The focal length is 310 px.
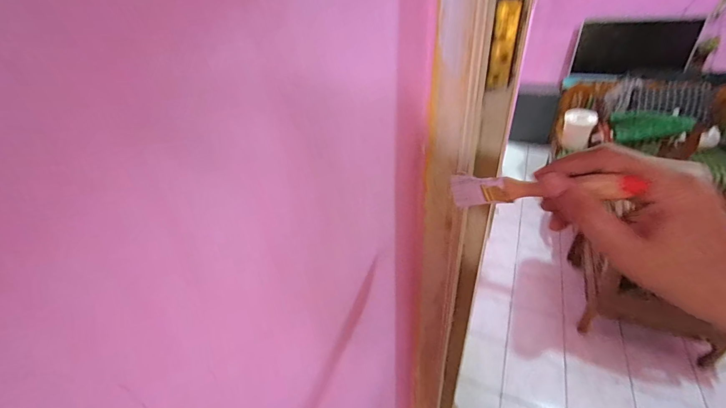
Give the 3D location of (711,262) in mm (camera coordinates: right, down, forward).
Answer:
(213, 36, 193)

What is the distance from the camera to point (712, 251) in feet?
0.631

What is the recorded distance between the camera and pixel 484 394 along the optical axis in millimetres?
1739

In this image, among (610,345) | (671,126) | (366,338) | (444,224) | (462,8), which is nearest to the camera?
(462,8)

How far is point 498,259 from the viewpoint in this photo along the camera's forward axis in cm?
217.2

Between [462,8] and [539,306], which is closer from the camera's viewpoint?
[462,8]

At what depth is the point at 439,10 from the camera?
0.295m

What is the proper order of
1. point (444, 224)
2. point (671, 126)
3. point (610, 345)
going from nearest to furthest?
1. point (444, 224)
2. point (610, 345)
3. point (671, 126)

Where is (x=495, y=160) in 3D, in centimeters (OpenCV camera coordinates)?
(19.8, -6.4, 47.0)

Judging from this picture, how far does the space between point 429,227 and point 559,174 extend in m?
0.233

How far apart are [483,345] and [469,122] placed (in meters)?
1.915

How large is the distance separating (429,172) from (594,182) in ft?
0.666

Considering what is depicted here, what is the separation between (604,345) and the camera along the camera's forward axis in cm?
181.2

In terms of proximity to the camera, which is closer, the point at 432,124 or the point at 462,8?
the point at 462,8

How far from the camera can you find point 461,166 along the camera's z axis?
38.0cm

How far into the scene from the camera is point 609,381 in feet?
5.442

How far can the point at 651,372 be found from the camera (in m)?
1.658

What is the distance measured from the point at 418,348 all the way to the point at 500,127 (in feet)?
1.388

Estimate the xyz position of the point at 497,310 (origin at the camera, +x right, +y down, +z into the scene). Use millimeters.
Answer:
(869, 688, 2039)

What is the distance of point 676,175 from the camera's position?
0.186 m

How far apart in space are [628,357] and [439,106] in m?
2.166

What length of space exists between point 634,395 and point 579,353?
0.286m
